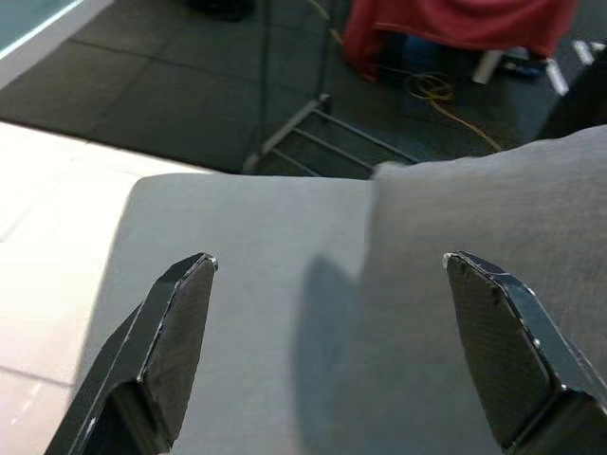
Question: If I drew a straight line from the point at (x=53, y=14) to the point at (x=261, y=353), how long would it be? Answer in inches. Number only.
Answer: 58.6

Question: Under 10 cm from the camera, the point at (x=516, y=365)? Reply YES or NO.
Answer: YES

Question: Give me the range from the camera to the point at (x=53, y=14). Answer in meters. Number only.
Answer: 1.313

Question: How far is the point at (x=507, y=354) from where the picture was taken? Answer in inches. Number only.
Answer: 3.1

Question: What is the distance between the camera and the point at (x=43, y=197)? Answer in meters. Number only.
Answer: 1.011

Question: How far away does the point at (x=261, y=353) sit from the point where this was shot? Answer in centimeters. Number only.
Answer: 39.6

